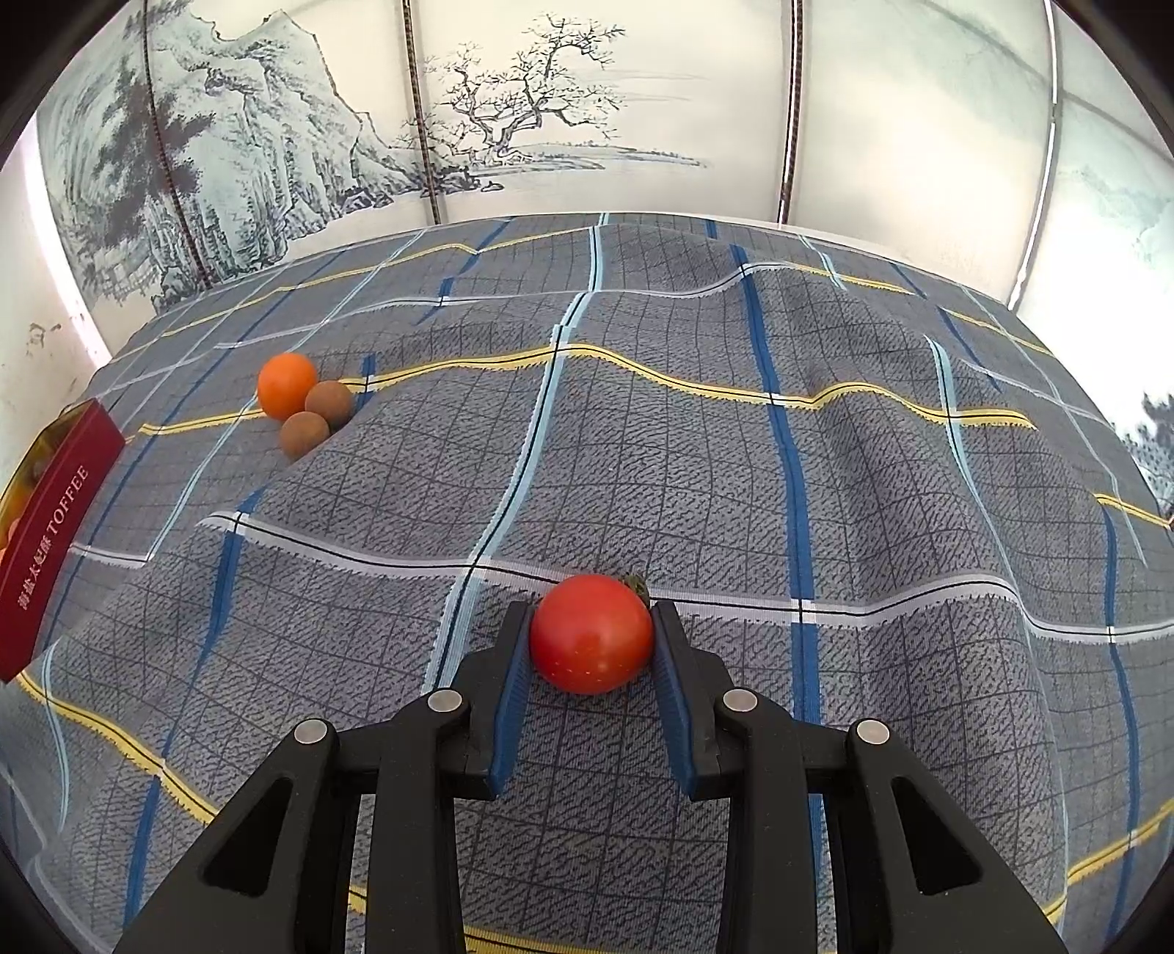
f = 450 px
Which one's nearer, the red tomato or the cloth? the red tomato
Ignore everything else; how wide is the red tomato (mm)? 31 mm
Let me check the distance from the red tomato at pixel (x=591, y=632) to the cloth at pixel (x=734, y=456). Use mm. 102 mm
